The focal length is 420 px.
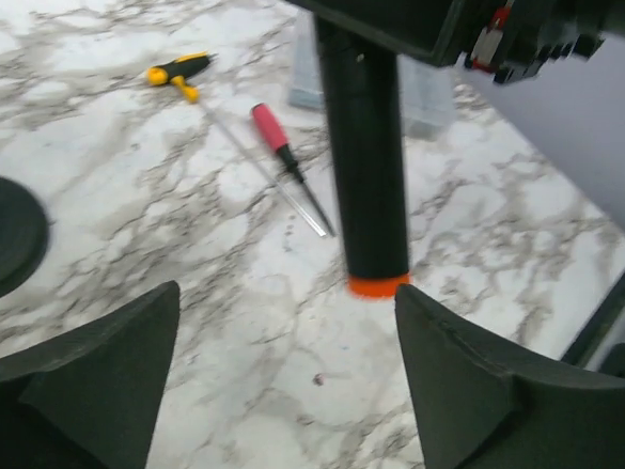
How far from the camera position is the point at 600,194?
587mm

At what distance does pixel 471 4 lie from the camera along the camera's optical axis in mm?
127

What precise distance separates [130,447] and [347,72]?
156mm

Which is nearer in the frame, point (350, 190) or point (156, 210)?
point (350, 190)

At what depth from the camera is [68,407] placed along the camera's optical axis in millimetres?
78

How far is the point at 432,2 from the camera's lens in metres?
0.136

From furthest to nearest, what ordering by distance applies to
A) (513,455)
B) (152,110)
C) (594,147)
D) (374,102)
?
1. (594,147)
2. (152,110)
3. (374,102)
4. (513,455)

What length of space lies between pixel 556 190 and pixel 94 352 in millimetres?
596

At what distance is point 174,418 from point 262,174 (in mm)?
238

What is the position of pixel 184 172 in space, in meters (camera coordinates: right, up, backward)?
(-0.124, 0.060, -0.403)

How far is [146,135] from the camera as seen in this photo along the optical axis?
411mm

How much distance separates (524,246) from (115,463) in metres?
0.487

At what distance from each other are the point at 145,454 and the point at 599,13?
0.181 meters

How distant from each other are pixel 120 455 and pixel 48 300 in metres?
0.265

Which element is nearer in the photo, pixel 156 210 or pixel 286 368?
pixel 286 368

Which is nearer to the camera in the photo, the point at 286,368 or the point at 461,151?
the point at 286,368

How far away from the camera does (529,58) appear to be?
0.408ft

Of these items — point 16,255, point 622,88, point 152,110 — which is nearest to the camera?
point 16,255

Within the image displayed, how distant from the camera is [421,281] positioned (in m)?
0.421

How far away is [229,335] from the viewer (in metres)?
0.341

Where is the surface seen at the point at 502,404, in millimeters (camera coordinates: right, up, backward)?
(32, -29, -70)

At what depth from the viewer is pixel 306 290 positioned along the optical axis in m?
0.381

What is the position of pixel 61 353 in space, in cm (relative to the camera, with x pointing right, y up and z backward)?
(-5.1, -2.4, -8.3)
